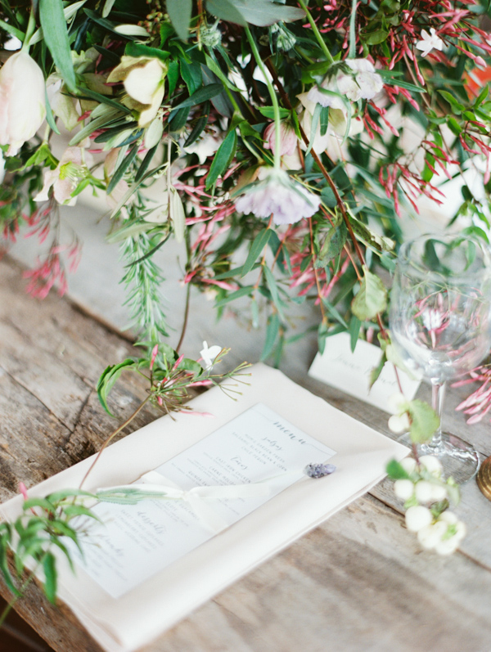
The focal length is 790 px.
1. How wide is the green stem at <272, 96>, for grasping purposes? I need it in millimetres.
3 mm
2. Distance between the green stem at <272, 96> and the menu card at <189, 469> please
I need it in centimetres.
26.8 cm
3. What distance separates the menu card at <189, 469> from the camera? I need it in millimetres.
570 mm
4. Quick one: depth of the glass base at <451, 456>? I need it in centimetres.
61.5 cm
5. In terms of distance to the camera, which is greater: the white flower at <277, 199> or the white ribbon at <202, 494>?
The white ribbon
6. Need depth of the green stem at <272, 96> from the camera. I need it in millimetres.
463 mm
